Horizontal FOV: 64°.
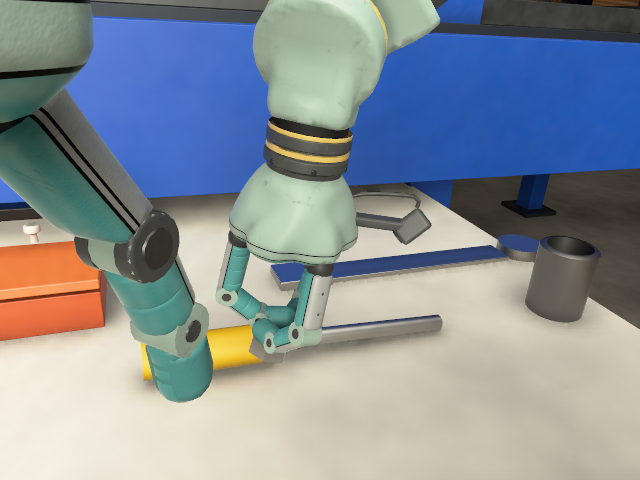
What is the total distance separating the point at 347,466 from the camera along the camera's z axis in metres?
0.449

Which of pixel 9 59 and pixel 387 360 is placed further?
pixel 387 360

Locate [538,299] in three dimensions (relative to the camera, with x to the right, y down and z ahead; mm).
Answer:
(298, 81, 693)

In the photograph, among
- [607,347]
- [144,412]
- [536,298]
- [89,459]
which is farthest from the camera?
[536,298]

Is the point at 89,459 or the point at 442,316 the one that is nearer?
the point at 89,459

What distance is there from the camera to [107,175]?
104mm

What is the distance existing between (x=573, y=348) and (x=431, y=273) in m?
0.232

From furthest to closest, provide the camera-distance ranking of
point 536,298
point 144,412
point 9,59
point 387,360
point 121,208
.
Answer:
point 536,298 > point 387,360 > point 144,412 > point 121,208 > point 9,59

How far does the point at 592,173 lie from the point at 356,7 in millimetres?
4953

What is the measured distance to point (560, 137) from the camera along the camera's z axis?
1116 millimetres

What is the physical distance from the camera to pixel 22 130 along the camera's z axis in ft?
0.282

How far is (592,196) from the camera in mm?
3942

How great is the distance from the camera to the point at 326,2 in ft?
0.901

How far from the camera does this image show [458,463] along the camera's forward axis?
1.504 ft

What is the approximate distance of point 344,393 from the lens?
1.755 feet

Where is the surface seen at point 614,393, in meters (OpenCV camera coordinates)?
(0.324, 0.169, 0.559)

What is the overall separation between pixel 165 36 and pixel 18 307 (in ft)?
1.469

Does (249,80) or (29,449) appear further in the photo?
(249,80)

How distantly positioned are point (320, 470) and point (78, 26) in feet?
1.478

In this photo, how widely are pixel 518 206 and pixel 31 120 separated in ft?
12.276

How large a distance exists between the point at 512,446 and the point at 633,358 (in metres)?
0.250

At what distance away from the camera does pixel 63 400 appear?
50.3 cm

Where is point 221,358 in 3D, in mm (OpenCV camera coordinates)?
(-104, 125, 536)
